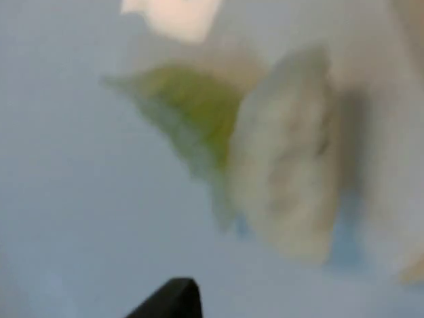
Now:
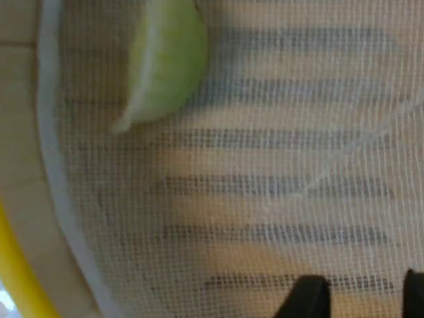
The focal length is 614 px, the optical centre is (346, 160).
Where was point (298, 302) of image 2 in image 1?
on the gripper
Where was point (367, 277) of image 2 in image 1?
out of view
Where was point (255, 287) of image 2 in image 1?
out of view
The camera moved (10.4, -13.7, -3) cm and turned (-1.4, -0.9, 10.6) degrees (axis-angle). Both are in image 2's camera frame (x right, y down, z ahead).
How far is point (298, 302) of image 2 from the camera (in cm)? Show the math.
Same point in image 1: it moves with the camera, so can't triangulate
Depth by eye: about 10.2 cm
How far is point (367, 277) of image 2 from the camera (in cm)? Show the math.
Same point in image 1: out of view, so can't triangulate
Depth by eye: about 17.2 cm
